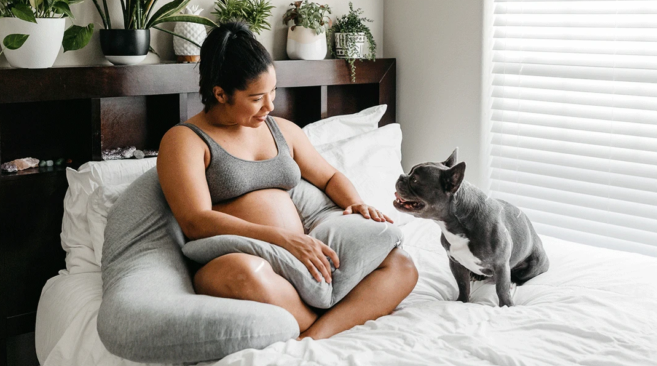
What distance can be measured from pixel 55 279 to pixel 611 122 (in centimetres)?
205

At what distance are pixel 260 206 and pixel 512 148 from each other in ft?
4.62

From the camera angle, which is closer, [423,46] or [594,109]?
[594,109]

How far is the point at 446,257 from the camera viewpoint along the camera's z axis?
2353 mm

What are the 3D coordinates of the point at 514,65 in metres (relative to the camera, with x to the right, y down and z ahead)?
(0.78, -0.49, 2.95)

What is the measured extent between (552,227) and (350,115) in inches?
37.7

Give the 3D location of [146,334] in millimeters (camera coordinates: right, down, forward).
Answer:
(-398, 332, 1537)

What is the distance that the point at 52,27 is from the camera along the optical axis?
213cm

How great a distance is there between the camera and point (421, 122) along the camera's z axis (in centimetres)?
328

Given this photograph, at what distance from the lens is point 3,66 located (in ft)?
7.29

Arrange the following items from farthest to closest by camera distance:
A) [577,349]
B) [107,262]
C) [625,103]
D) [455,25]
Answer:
[455,25] → [625,103] → [107,262] → [577,349]

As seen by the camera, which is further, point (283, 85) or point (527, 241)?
point (283, 85)

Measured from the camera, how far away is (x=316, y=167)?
230 cm

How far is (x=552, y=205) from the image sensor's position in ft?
9.45

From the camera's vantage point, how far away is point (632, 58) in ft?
8.46

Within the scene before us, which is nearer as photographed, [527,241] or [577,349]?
[577,349]

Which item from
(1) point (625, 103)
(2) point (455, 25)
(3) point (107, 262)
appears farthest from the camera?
(2) point (455, 25)

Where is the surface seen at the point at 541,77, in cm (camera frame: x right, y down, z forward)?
(87, -43, 287)

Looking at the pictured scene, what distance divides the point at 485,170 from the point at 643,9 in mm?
921

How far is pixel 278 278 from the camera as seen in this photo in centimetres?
172

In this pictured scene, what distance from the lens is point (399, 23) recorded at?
3306 mm

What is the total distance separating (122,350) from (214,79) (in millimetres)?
848

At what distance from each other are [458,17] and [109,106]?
1536 millimetres
